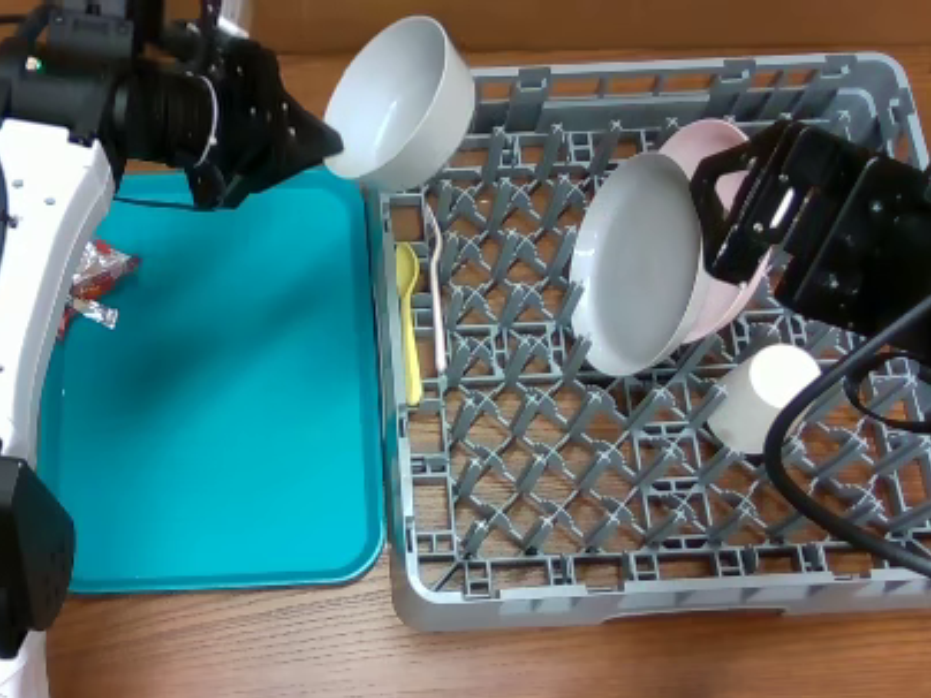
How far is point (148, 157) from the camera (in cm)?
66.3
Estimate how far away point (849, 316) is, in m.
0.43
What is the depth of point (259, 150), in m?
0.70
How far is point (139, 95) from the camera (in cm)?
58.0
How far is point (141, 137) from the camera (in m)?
0.60
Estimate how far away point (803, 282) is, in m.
0.42
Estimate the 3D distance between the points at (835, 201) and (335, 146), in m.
0.40
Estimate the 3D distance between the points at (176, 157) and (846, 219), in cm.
40.6
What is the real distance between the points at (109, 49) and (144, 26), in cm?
3.2
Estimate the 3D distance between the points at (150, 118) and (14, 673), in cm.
32.0
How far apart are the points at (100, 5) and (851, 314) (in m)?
0.43
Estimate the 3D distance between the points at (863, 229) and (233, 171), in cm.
40.2
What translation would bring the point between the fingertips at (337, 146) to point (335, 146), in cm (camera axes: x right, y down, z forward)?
-0.2, 0.3, -1.2
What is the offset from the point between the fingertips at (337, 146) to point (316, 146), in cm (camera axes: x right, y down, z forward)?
-1.5, 0.8, -3.0
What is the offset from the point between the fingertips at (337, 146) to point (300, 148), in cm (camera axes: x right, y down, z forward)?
-2.5, 1.6, -5.5
